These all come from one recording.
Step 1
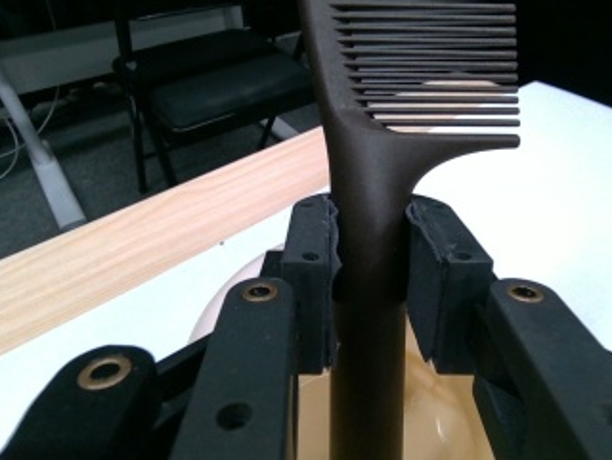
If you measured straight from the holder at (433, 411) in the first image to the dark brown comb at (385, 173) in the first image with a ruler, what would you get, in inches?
4.8 inches
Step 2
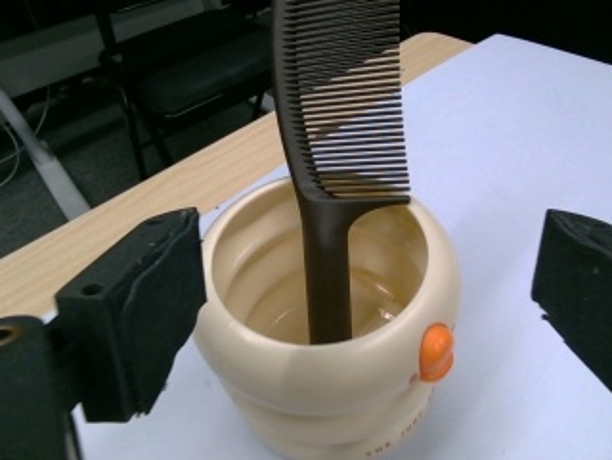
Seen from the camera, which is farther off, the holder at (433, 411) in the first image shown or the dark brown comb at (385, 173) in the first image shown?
the holder
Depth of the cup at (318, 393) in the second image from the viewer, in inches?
5.1 inches
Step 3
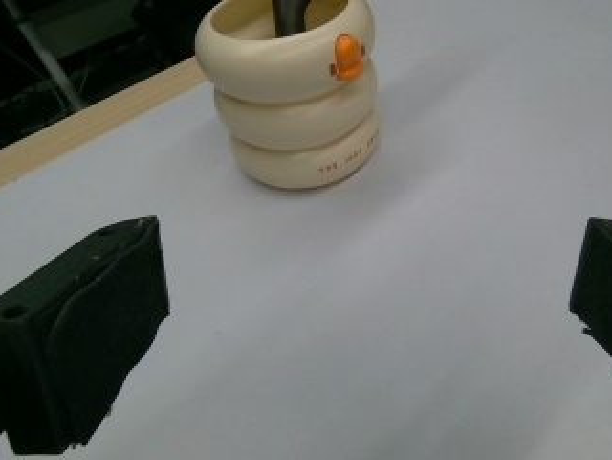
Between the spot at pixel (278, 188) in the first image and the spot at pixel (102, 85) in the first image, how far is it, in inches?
68.7 inches
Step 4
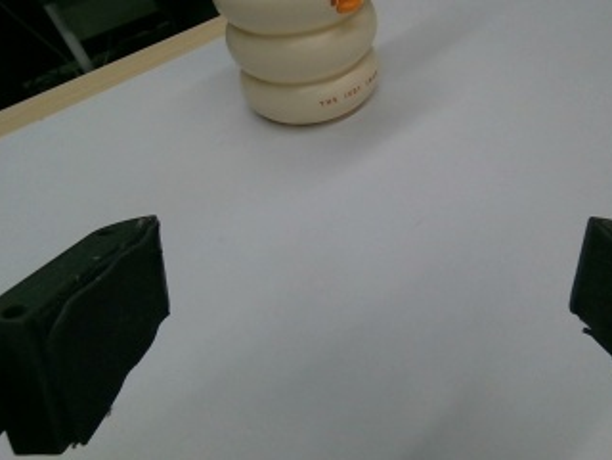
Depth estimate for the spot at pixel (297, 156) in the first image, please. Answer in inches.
14.6 inches
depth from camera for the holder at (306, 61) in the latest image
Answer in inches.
10.0 inches
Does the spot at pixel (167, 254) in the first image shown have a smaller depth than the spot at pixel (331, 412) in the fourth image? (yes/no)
no
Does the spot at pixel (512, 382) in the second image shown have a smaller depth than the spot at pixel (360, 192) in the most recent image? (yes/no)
yes
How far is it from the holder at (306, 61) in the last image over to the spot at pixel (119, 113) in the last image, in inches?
6.9 inches
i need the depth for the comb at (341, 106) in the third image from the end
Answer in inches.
6.1 inches
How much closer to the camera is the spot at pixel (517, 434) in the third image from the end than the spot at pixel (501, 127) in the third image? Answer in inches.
3.7 inches
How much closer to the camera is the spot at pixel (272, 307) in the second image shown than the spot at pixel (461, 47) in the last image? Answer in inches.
4.1 inches
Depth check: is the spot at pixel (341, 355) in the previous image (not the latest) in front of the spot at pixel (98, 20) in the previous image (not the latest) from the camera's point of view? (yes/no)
yes
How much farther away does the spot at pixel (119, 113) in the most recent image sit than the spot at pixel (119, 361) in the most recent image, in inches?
10.5 inches
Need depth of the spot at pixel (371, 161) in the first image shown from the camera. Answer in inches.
3.9 inches
